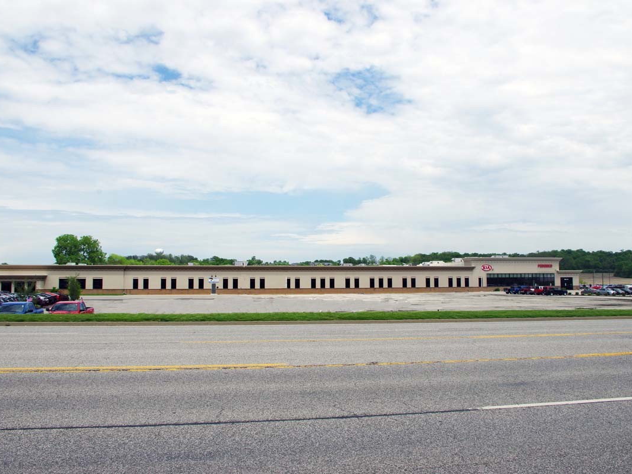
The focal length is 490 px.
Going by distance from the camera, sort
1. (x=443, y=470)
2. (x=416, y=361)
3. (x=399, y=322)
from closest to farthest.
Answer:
(x=443, y=470)
(x=416, y=361)
(x=399, y=322)

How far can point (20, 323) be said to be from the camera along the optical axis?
19.9 metres

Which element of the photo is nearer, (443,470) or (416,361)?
(443,470)

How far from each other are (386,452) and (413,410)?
188 cm

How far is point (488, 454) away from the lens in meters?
6.01

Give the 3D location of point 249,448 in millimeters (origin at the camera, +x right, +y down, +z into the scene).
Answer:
(-839, 2663, 6110)

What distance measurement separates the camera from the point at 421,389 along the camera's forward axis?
29.8 feet

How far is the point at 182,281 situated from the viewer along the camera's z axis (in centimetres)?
7180

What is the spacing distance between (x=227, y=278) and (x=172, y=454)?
68.2 meters

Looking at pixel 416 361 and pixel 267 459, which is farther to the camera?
pixel 416 361

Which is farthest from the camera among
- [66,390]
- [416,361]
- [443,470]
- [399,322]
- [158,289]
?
[158,289]

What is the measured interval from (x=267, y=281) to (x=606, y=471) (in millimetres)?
69668

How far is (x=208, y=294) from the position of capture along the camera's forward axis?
234 feet

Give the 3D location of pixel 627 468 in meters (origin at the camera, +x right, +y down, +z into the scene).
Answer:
(3.61, 2.69, 5.66)

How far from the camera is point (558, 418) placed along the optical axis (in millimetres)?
7461

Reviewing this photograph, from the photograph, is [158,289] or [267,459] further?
[158,289]

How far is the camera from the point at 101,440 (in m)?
6.30

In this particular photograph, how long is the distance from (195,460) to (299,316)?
17.6m

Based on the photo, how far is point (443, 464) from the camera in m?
5.68

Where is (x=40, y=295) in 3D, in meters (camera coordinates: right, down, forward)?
(-29.22, 6.22, 51.33)

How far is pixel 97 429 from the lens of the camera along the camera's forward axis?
6709 mm

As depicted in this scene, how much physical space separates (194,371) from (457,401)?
544 centimetres

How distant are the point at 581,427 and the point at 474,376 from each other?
3.26m
